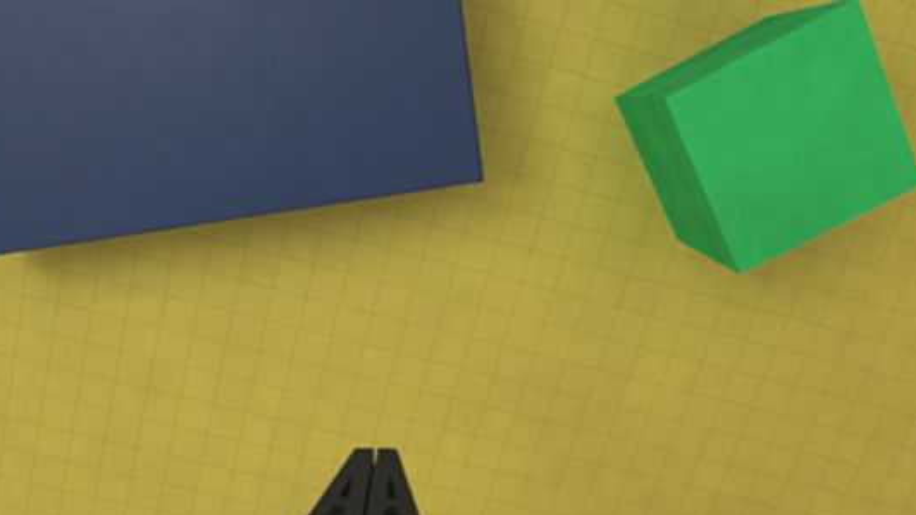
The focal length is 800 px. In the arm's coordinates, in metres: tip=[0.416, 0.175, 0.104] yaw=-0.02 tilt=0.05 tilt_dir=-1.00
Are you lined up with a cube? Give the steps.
Cube: pixel (772, 135)
Going straight down, the gripper lands at: (388, 316)
Offset right in the image: about 0.105 m
Offset up in the image: about 0.068 m
Image right, in the arm's axes = (cos(yaw), sin(yaw)) = (cos(-0.02), sin(-0.02)) = (1.000, -0.020)
Image up, in the arm's axes = (-sin(yaw), cos(yaw)) = (0.020, 1.000)
Move = offset right * image right + offset up * image up = 0.105 * (1.000, -0.020) + 0.068 * (0.020, 1.000) = (0.106, 0.066) m
New position = tip + move = (0.416, 0.175) + (0.106, 0.066) = (0.522, 0.241) m
Distance to move = sqrt(0.106^2 + 0.066^2) = 0.125 m
Lined up (within 0.02 m)? 0.125 >= 0.02, so no
